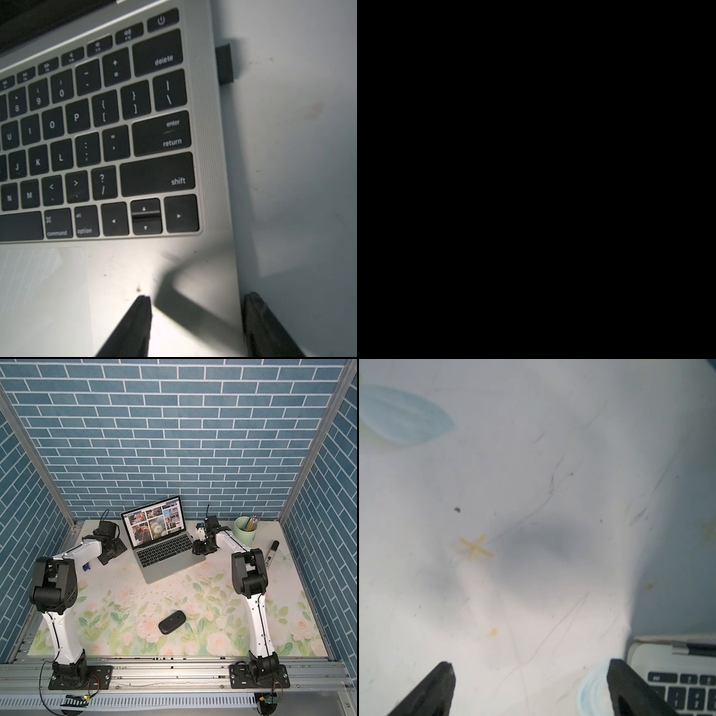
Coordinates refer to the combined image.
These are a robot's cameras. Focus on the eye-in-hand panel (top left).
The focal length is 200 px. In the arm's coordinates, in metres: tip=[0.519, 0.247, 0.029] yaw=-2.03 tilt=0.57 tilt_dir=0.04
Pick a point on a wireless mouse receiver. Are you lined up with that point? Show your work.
Wireless mouse receiver: pixel (224, 64)
Going straight down, the gripper lands at: (193, 302)
Gap right in the image ~ 0.014 m
Gap up in the image ~ 0.102 m
Image right, in the arm's axes = (cos(yaw), sin(yaw)) = (cos(-2.03), sin(-2.03)) = (-0.443, -0.896)
Image up, in the arm's axes = (-sin(yaw), cos(yaw)) = (0.896, -0.443)
Move = gap right * image right + gap up * image up = 0.014 * (-0.443, -0.896) + 0.102 * (0.896, -0.443) = (0.085, -0.058) m
Target = tip + move = (0.519, 0.247) + (0.085, -0.058) = (0.604, 0.189) m
Length of the move = sqrt(0.085**2 + (-0.058)**2) = 0.103 m
Lined up (within 0.02 m)? 0.103 >= 0.02, so no
